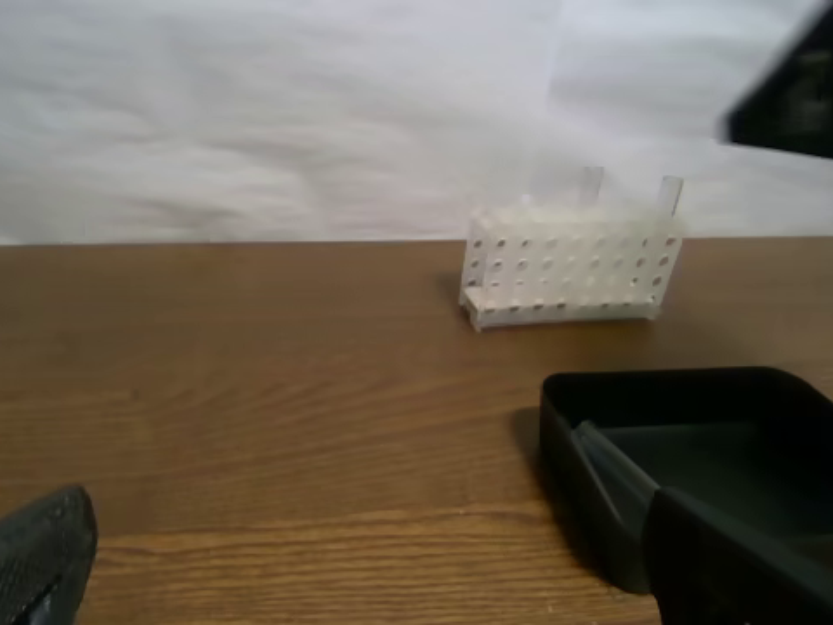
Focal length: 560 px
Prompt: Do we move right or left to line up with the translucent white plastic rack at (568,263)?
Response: Hmm, right.

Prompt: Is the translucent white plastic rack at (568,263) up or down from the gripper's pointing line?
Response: You'd move down.

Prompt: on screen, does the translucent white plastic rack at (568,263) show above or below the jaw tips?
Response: The translucent white plastic rack at (568,263) appears above the jaw tips in the image.

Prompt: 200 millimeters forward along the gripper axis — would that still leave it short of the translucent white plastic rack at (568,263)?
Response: yep

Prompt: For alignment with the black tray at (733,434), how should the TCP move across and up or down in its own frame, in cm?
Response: Move the gripper 24.4 centimeters right and 16.7 centimeters down.

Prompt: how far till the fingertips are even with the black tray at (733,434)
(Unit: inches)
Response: Looks like 9.4 inches.

